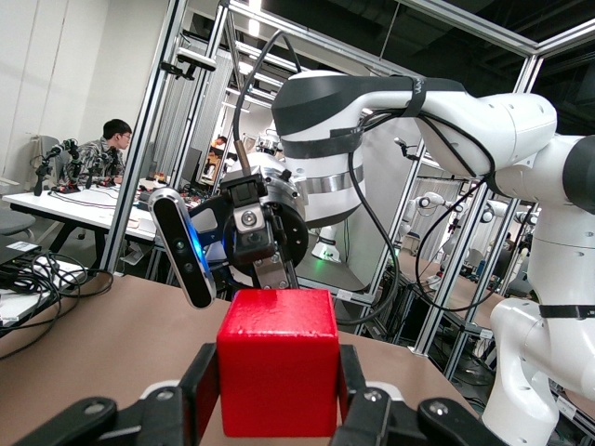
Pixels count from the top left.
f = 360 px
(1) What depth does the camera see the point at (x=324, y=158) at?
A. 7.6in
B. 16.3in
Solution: B.
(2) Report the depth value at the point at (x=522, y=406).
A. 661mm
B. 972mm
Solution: A.
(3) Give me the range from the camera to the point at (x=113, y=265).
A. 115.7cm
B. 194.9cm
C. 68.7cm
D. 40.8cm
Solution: A.
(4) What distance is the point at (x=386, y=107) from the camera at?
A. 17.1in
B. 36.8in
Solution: A.
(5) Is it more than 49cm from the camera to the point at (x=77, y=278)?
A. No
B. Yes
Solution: B.
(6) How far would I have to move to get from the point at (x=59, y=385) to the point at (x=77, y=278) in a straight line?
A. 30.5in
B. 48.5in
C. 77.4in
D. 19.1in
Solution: D.
